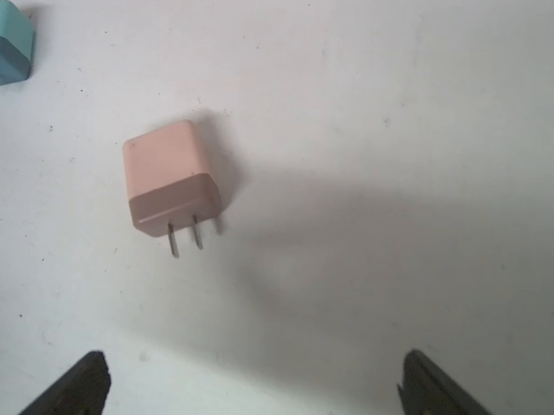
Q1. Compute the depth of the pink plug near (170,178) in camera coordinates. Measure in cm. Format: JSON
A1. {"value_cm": 14.3}

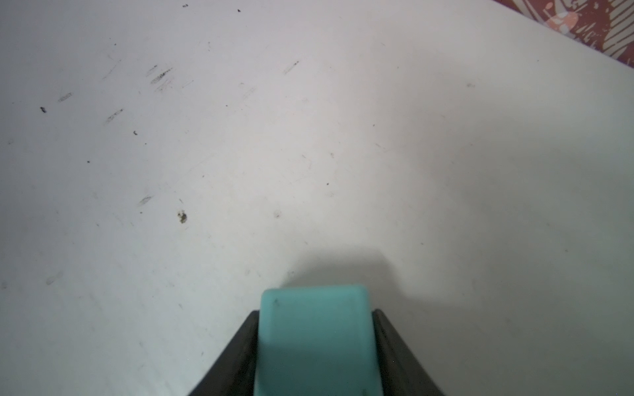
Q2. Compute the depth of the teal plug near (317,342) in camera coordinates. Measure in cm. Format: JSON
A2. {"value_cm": 7.3}

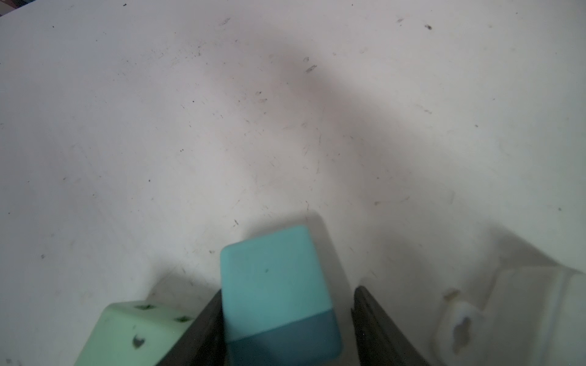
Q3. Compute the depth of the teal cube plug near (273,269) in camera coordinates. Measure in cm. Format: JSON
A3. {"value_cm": 8.1}

